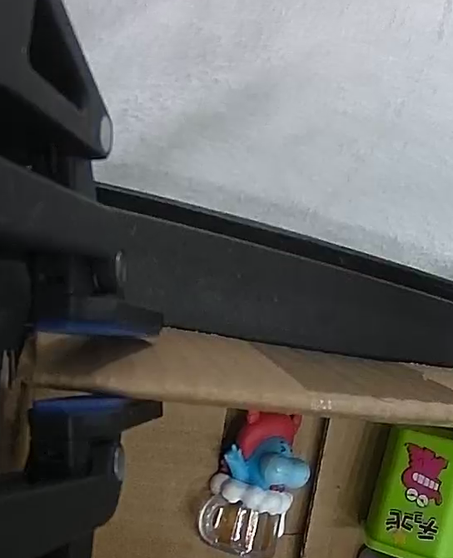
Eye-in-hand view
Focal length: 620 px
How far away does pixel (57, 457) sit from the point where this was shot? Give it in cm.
9.5

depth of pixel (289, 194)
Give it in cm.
22.9

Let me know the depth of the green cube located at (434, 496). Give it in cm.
19.8

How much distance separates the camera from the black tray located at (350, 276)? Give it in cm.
23.7

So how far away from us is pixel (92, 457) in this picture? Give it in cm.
10.1

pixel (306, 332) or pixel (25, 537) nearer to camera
pixel (25, 537)

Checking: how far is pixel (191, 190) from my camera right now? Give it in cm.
21.9

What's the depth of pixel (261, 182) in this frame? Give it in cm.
22.6

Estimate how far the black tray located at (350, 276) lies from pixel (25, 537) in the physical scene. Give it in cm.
18.5

